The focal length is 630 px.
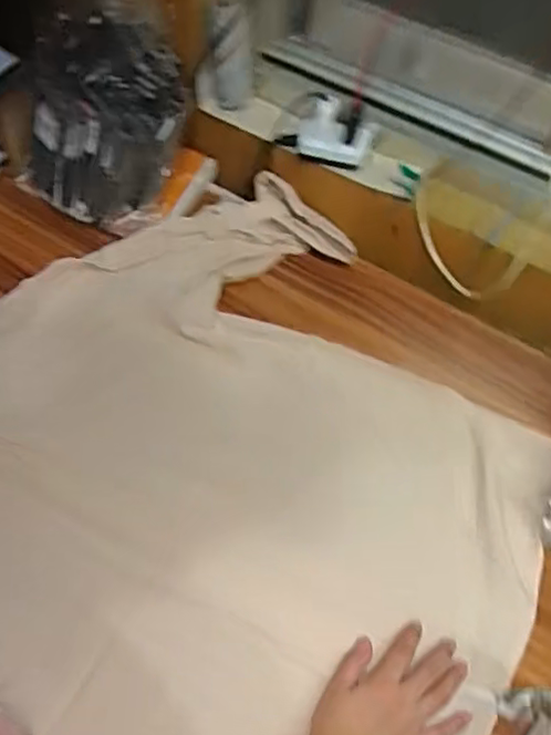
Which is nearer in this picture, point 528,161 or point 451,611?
point 451,611

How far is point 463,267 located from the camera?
72.2cm

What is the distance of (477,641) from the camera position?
0.545m

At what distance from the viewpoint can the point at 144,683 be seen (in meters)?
0.505

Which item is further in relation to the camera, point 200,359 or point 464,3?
point 464,3

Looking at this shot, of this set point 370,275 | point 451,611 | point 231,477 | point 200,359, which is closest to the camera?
point 451,611

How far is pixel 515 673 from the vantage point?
21.23 inches

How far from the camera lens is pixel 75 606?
54.1 cm

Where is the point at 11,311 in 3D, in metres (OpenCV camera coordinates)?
(-0.290, -0.059, 0.680)

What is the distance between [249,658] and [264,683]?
2.7 centimetres

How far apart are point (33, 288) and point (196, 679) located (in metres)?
0.459

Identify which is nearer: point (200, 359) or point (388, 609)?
point (388, 609)

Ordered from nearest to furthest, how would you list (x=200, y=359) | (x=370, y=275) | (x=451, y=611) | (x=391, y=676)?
(x=391, y=676) < (x=451, y=611) < (x=200, y=359) < (x=370, y=275)

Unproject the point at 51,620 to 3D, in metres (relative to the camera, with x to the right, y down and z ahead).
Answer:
(-0.210, 0.236, 0.532)

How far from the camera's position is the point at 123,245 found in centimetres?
75.8

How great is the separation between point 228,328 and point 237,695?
0.382 metres

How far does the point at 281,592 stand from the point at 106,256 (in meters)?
0.432

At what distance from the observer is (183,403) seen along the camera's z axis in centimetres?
65.8

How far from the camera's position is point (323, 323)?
0.761m

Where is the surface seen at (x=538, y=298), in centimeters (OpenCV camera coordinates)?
(25.5, -5.7, 70.0)

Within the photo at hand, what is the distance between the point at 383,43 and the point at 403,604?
0.559m

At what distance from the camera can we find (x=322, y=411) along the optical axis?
65.1 centimetres

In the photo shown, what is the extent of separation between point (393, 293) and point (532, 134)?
18.2 centimetres
